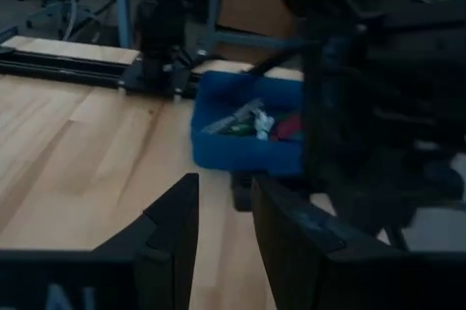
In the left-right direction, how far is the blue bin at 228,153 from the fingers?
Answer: right by 2.9 centimetres
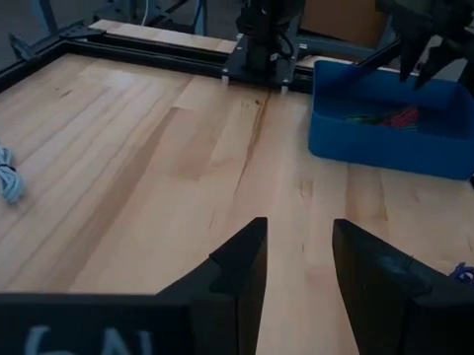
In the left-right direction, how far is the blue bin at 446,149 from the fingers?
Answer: right by 21.3 centimetres
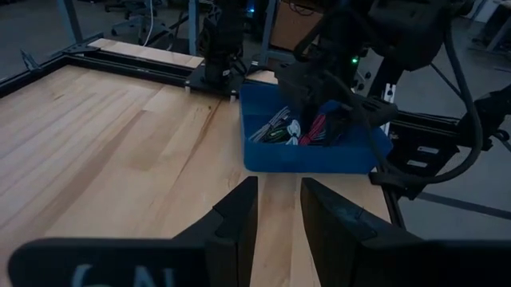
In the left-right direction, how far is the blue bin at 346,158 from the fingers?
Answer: right by 14.0 centimetres
